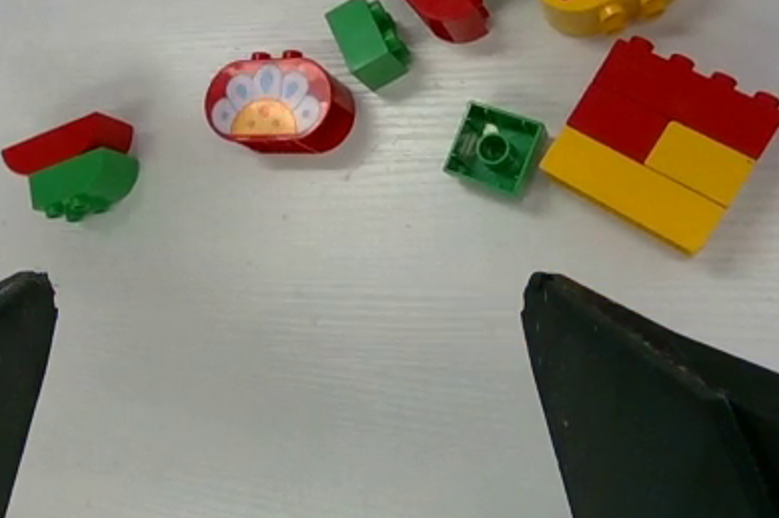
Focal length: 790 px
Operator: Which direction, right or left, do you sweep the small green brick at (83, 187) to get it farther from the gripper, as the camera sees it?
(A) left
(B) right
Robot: (A)
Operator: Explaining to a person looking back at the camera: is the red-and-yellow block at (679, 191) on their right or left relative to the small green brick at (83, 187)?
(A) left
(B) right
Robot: (A)
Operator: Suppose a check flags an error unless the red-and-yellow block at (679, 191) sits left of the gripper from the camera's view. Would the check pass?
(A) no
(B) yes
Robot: (A)
